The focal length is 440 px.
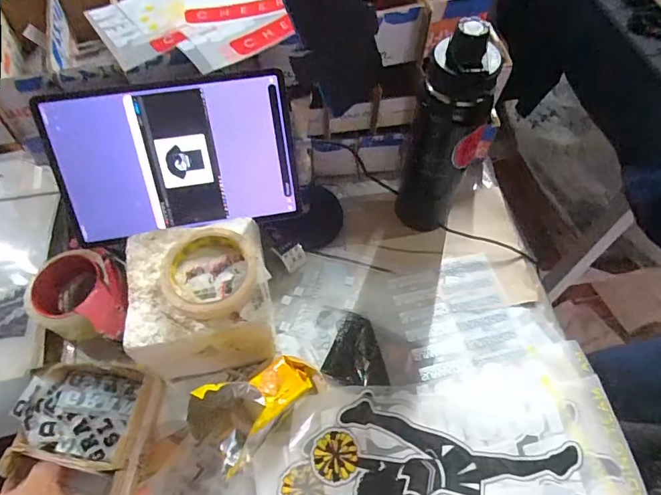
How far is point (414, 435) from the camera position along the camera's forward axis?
18.84 inches

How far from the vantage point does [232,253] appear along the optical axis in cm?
46.8

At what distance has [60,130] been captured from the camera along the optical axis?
448mm

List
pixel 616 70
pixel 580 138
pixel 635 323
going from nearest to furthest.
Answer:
1. pixel 616 70
2. pixel 580 138
3. pixel 635 323

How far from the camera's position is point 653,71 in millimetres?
600

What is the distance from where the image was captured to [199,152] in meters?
0.476

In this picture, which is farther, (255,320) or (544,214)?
(544,214)

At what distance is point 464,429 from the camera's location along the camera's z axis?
484 millimetres

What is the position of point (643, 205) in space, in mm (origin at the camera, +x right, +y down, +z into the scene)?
(411, -55, 581)

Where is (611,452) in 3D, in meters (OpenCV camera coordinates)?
(0.286, 0.209, 0.451)

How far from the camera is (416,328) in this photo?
21.42 inches

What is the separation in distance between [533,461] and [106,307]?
0.494 metres

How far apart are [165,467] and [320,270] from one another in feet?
0.937

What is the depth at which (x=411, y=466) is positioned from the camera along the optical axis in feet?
1.525

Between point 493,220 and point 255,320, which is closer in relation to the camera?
point 255,320

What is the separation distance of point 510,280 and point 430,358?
155 mm

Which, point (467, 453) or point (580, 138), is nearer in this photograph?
point (467, 453)

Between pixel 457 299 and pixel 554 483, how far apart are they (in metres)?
0.219

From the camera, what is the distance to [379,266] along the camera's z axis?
59.1 centimetres

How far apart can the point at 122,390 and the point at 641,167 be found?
2.287 feet

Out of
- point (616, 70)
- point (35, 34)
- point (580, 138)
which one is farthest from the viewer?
point (580, 138)

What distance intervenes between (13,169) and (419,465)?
695 millimetres

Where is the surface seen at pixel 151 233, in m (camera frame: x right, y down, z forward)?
(-0.195, -0.015, 0.482)
